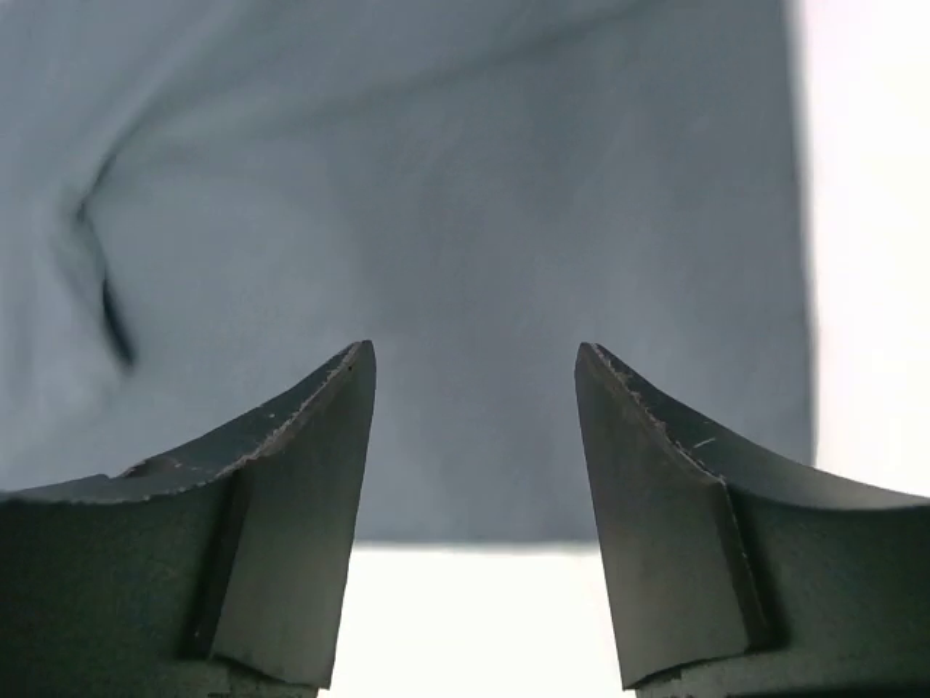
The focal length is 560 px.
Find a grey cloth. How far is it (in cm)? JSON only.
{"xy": [483, 188], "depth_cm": 28.3}
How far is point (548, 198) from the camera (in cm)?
27.5
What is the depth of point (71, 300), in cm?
36.9
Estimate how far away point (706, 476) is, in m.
0.08
